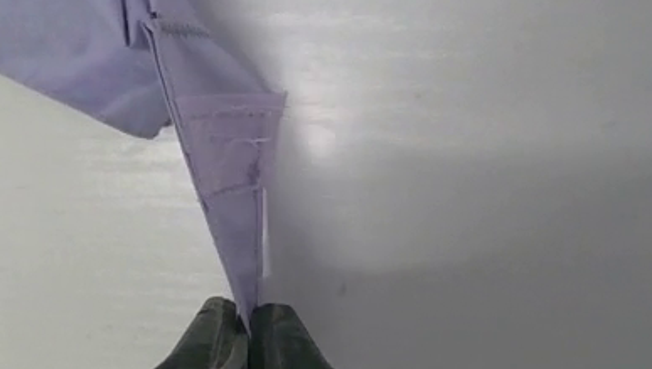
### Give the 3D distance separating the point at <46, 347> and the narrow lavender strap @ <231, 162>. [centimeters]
Around 7.6 centimeters.

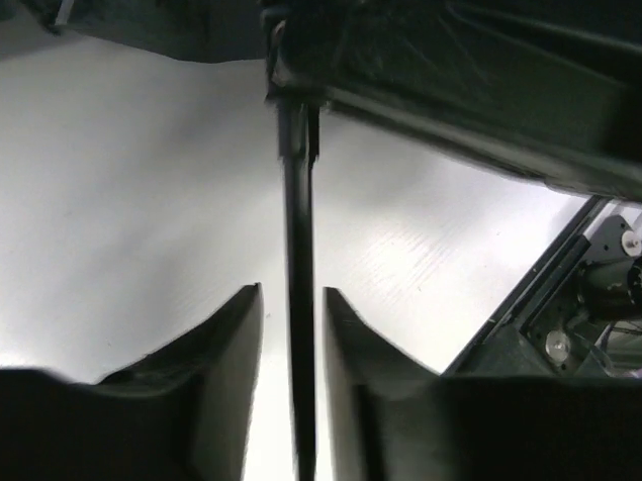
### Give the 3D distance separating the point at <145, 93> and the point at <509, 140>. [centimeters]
Around 33.6 centimeters.

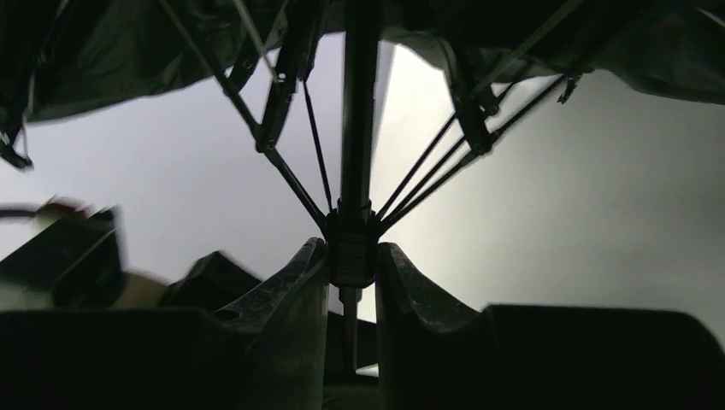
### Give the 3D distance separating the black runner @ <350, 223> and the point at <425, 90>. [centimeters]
Around 57.1 centimeters.

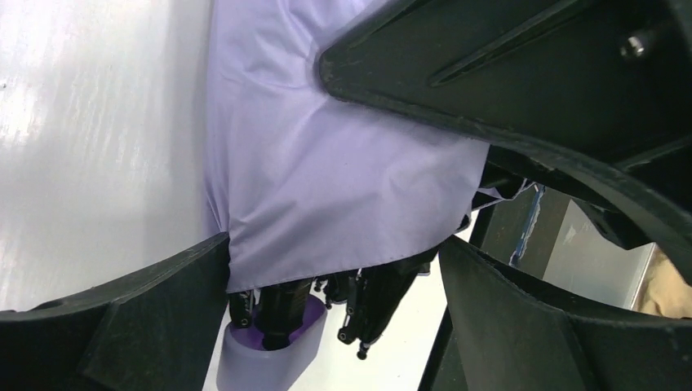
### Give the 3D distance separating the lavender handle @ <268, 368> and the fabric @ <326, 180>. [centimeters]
Around 7.2 centimeters.

